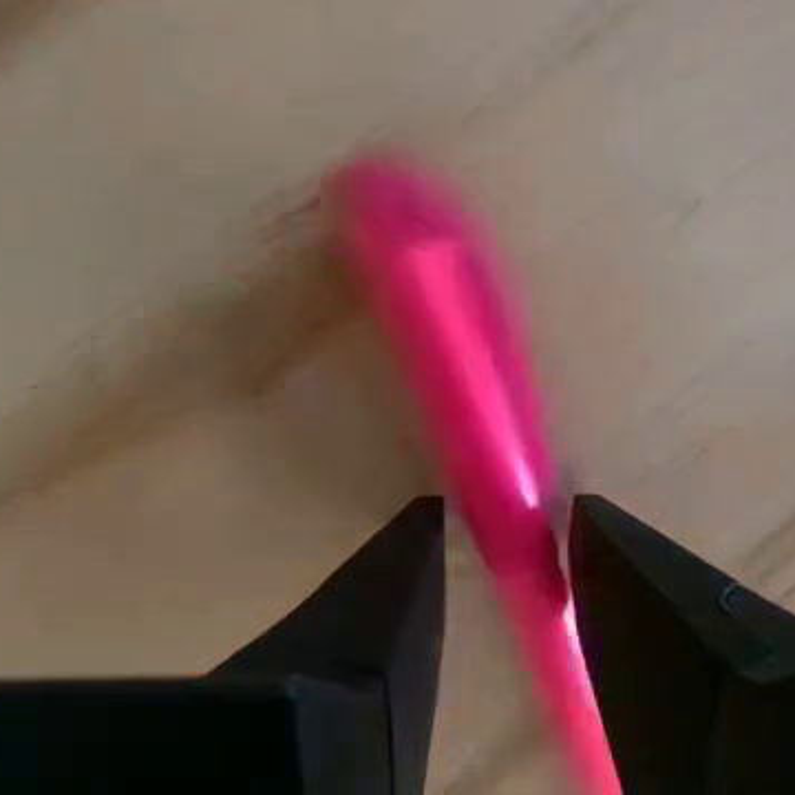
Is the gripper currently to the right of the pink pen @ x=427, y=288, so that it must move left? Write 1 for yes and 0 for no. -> 1
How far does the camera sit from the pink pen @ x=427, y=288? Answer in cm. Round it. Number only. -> 10
